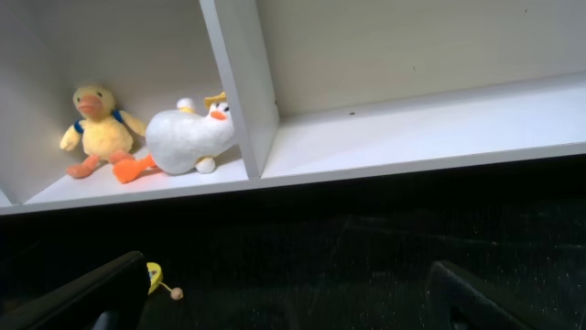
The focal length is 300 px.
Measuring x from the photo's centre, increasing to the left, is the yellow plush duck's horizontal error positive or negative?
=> positive
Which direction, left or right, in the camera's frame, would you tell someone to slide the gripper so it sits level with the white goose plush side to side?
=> left
